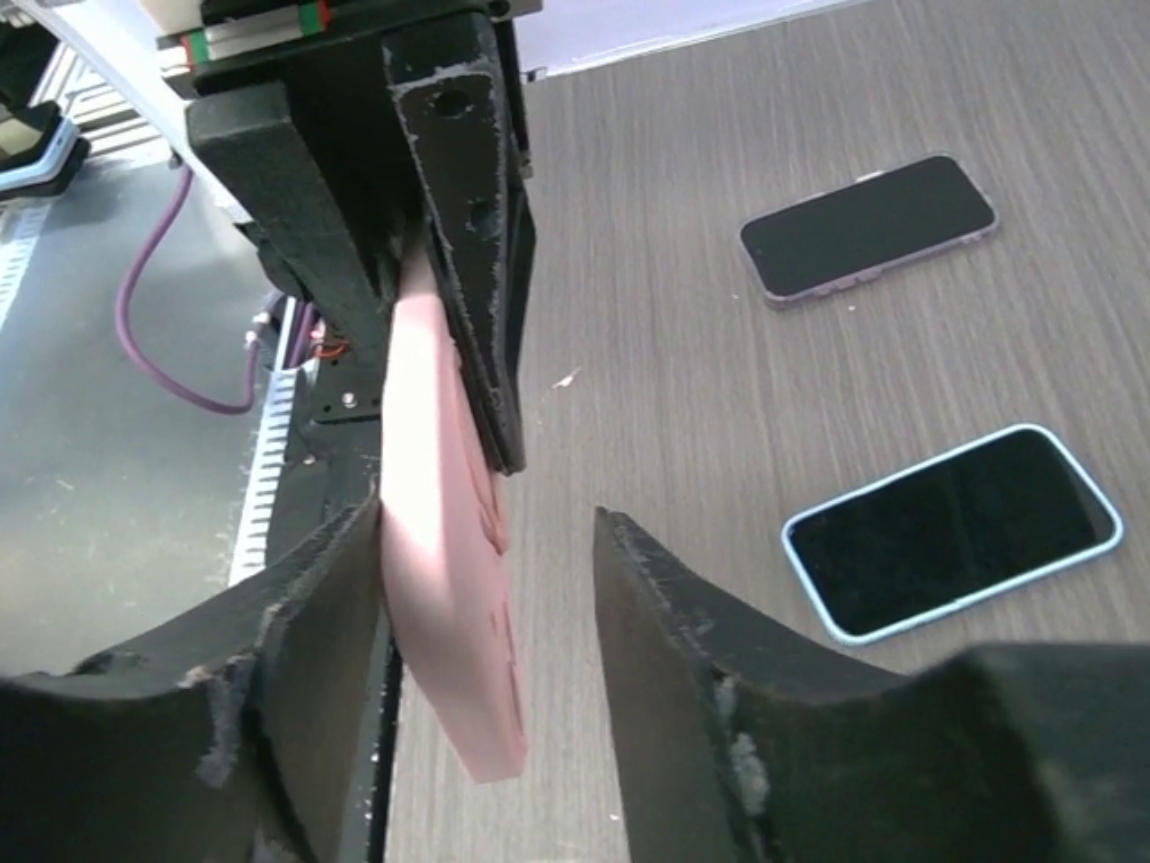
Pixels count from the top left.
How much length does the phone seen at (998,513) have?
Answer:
0.154 m
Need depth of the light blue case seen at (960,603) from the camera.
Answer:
0.388 m
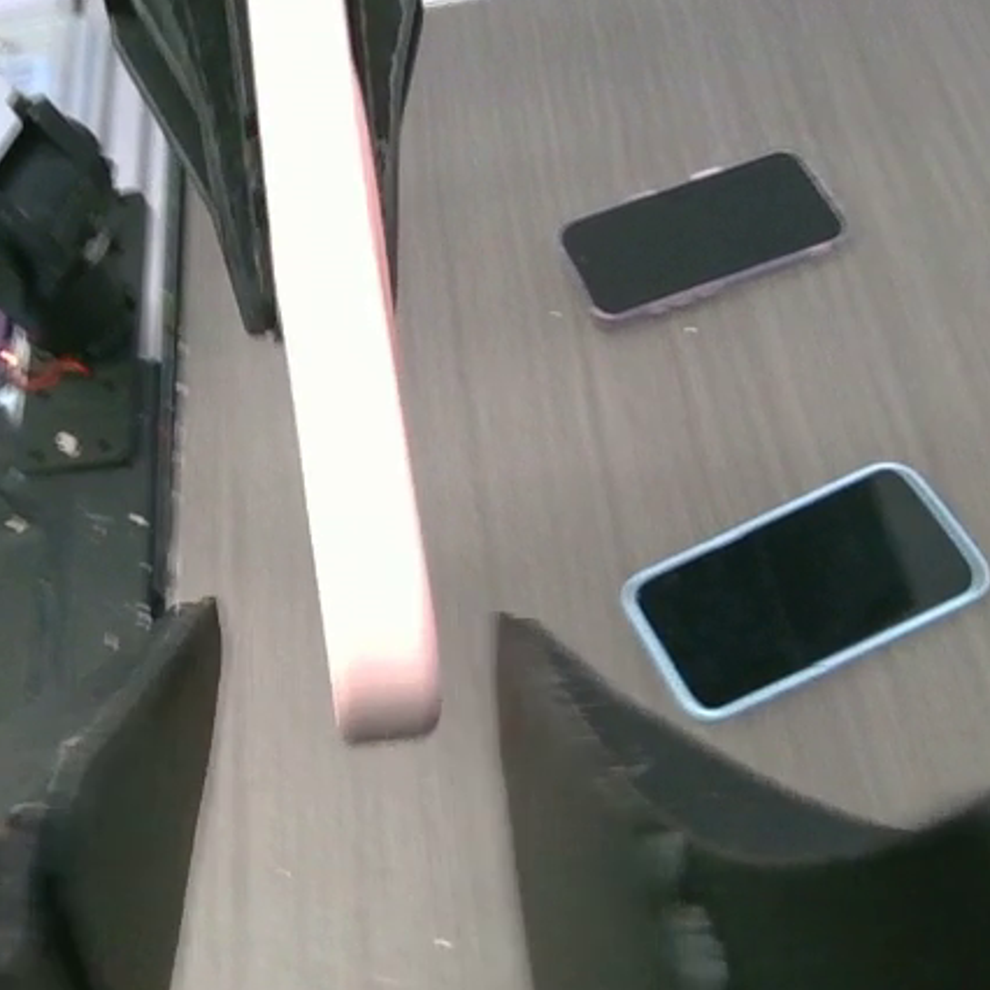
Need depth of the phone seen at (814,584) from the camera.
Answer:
0.461 m
